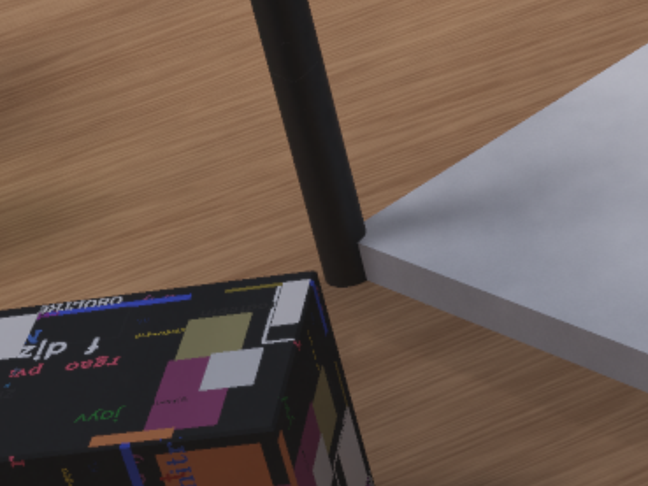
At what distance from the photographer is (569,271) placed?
568 mm

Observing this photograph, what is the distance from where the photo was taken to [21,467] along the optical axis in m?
0.444

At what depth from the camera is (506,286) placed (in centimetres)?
56.8

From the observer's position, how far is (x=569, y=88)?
0.702m

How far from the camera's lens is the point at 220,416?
438 mm

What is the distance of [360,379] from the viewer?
569 millimetres
